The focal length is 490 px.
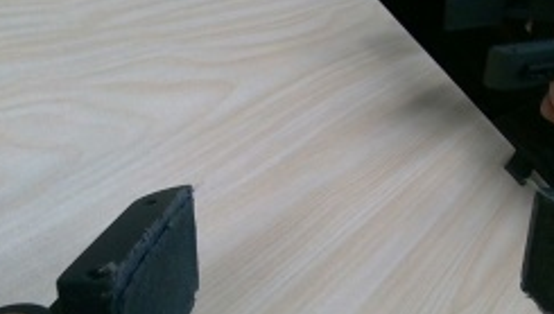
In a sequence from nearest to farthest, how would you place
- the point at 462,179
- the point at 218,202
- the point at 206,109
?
the point at 218,202 → the point at 206,109 → the point at 462,179

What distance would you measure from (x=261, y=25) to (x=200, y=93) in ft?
0.282

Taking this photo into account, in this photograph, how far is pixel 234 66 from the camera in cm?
28.3

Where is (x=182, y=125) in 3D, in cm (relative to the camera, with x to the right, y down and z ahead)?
(-4.4, -1.5, 24.0)

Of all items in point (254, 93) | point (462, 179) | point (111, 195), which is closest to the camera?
point (111, 195)

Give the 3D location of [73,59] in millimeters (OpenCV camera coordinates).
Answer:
(-91, -43, 232)

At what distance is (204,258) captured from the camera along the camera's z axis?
0.663ft

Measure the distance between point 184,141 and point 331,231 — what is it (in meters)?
0.084

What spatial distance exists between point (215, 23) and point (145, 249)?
9.40 inches

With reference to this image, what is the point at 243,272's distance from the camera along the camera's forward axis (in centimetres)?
20.6

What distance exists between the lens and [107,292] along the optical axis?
6.7 centimetres

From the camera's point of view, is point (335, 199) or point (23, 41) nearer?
point (23, 41)

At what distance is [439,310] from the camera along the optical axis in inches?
9.67

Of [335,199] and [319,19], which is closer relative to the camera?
[335,199]

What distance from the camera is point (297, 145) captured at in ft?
0.883

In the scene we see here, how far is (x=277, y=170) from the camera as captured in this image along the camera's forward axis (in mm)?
251

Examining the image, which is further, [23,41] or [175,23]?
[175,23]

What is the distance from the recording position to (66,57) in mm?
232

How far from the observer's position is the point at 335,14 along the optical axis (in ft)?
1.228

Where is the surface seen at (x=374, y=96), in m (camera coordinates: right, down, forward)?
(0.067, -0.041, 0.335)

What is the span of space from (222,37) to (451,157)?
0.568 feet

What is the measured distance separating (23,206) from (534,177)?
357mm

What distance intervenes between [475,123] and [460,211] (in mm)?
108
